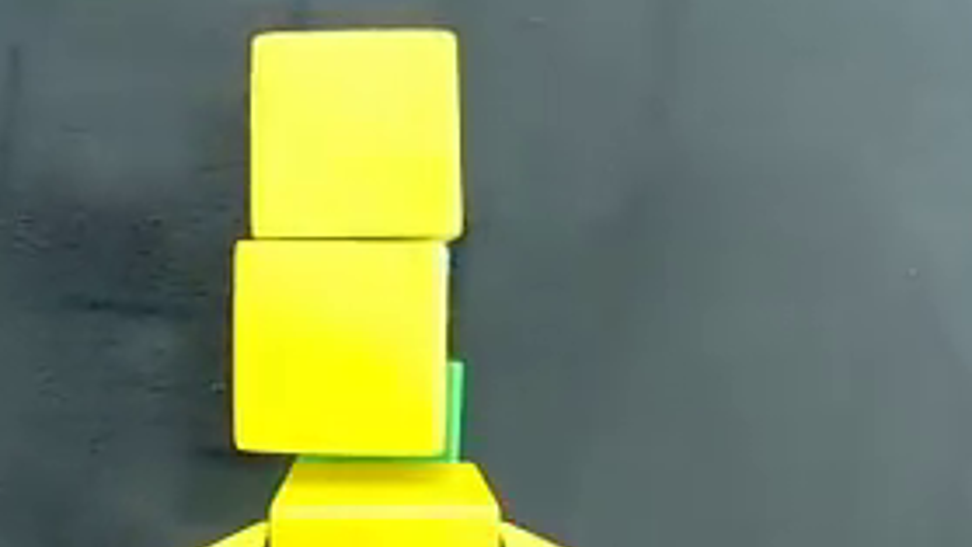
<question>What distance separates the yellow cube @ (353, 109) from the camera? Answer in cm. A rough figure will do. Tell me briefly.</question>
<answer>The distance between the lens and the yellow cube @ (353, 109) is 11 centimeters.</answer>
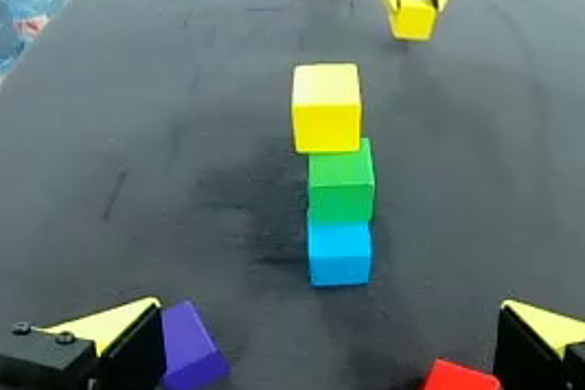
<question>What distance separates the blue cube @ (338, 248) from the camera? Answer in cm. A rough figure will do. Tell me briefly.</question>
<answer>The distance between the lens and the blue cube @ (338, 248) is 22 centimeters.</answer>
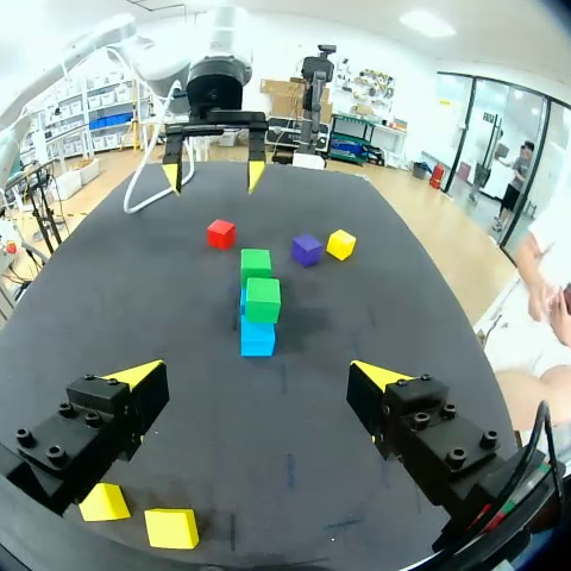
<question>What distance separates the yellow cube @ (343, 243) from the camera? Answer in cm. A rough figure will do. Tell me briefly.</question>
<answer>The distance between the lens and the yellow cube @ (343, 243) is 35 centimeters.</answer>
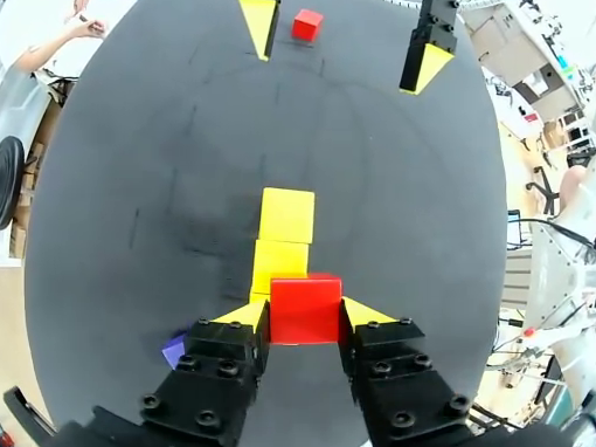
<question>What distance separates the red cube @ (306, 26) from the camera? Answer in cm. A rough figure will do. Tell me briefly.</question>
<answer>The distance between the lens and the red cube @ (306, 26) is 25 centimeters.</answer>
